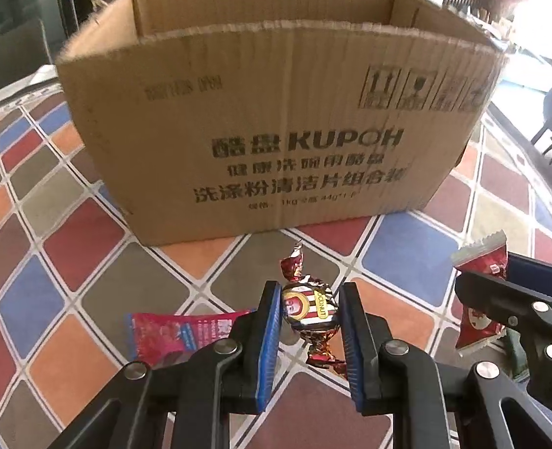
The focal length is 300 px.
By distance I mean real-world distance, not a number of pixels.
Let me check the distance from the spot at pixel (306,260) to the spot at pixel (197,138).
0.114 meters
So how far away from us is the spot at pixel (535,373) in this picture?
0.059 meters
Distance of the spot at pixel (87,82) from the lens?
0.096 meters
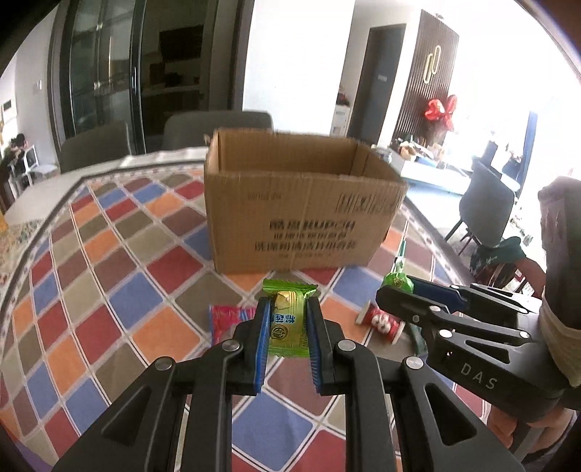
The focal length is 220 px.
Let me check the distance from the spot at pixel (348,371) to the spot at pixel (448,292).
0.116 meters
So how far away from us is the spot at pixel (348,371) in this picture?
0.067 meters
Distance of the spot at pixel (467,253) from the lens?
1.572 meters
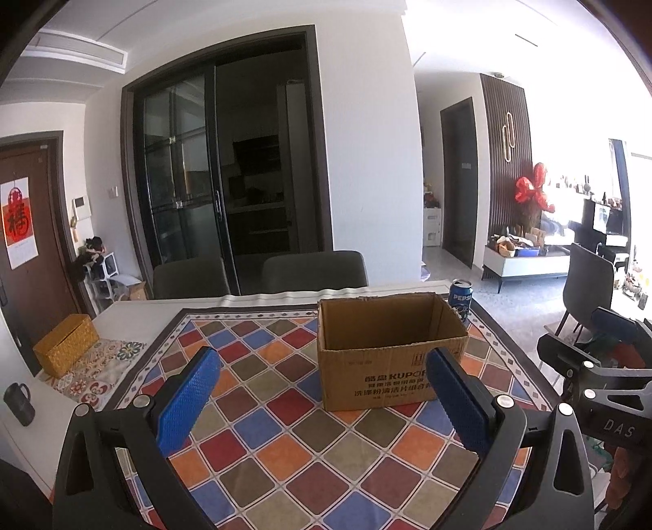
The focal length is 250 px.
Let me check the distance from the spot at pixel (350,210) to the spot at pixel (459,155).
2.417 meters
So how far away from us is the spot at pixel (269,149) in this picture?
3.169 meters
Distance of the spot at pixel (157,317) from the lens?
0.737 meters
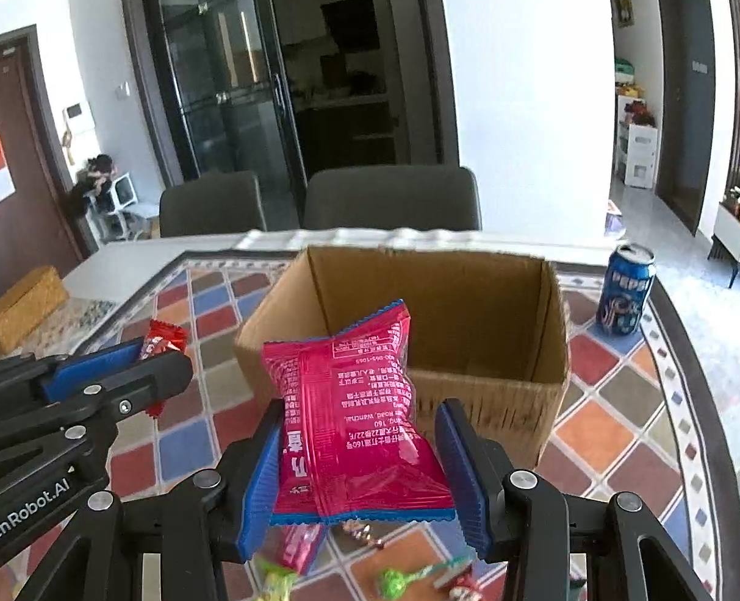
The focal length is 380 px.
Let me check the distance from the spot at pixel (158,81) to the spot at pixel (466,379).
2.135 meters
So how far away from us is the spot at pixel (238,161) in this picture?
1.742 meters
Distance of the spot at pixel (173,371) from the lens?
0.132 meters
